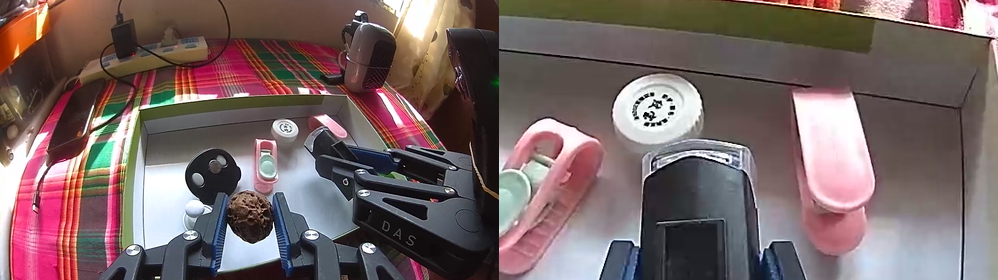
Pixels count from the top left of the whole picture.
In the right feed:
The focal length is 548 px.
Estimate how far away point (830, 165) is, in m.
0.14
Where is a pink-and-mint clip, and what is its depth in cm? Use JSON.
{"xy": [531, 197], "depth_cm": 14.5}
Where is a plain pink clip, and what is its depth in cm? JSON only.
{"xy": [831, 162], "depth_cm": 13.7}
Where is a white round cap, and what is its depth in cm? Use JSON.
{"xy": [657, 108], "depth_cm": 16.1}
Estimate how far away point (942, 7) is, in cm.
20.3
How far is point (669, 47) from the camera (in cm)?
18.3
